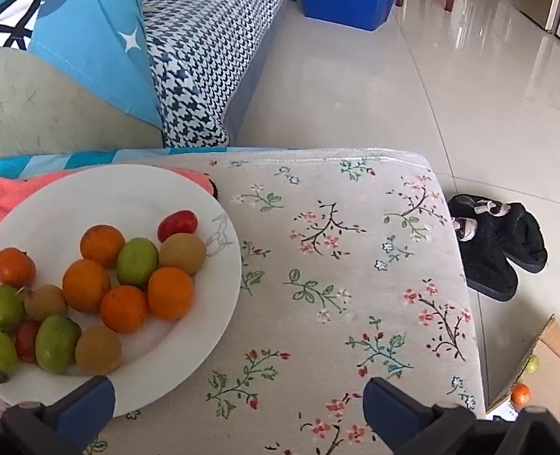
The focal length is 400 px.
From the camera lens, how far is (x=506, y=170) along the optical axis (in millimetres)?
937

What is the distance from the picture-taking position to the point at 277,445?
19.6cm

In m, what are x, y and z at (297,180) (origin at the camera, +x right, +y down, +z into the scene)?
(0.016, -0.041, 0.347)

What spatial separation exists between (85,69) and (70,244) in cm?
16.8

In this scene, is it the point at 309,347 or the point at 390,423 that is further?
the point at 309,347

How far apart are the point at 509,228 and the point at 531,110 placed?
85.2 centimetres

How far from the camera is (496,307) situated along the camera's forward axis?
64.8cm

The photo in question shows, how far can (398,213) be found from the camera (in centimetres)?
31.9

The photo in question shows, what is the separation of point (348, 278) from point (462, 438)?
20.6 cm

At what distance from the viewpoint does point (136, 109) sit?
0.37 m

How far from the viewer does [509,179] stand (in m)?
0.91

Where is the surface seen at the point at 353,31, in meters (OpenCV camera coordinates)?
(0.312, -0.812, 1.517)

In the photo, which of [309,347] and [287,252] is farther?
[287,252]

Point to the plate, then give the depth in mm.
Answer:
(188, 349), 221 mm

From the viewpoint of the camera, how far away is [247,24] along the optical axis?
0.83 meters

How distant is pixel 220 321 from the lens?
232 millimetres

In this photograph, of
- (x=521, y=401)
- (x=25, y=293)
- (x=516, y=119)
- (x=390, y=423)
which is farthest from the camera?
(x=516, y=119)

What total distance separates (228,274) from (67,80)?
0.828ft
